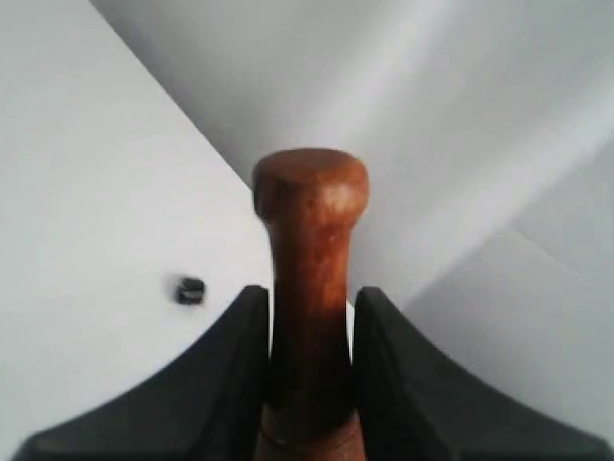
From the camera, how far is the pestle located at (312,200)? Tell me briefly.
Roughly 9.7 cm.
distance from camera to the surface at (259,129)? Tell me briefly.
69.5 cm from the camera.
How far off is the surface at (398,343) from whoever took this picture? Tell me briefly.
8.9 cm, roughly.
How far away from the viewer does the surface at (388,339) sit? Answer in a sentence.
I'd estimate 9.0 cm.
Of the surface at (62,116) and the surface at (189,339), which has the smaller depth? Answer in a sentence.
The surface at (189,339) is the nearer one.
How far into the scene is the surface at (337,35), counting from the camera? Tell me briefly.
57.7 cm.
